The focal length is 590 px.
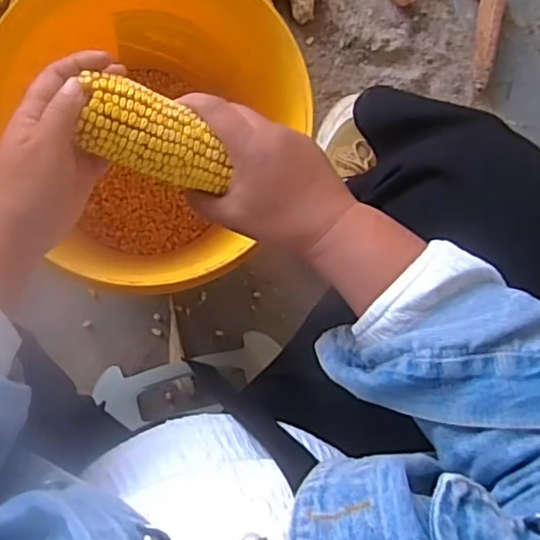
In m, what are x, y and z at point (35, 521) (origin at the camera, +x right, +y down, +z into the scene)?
(-0.118, 0.122, 0.287)

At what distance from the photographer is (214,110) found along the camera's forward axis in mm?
389

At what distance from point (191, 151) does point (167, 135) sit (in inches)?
0.78

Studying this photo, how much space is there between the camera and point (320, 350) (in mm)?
444

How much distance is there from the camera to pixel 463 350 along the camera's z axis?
361mm

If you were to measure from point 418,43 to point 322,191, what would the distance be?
605 millimetres

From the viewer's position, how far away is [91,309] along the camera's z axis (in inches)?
32.35

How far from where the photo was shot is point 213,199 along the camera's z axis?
1.351 ft

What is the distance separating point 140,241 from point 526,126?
58.4 centimetres

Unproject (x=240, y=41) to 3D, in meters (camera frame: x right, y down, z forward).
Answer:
(-0.034, -0.234, 0.574)

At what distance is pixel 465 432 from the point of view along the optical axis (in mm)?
373

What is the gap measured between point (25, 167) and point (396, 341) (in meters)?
0.247

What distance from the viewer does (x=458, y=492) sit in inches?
10.46

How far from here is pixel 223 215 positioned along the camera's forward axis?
1.352 feet

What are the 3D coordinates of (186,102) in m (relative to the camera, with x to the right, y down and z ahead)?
(-0.061, -0.118, 0.392)

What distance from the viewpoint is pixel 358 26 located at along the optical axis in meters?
0.871
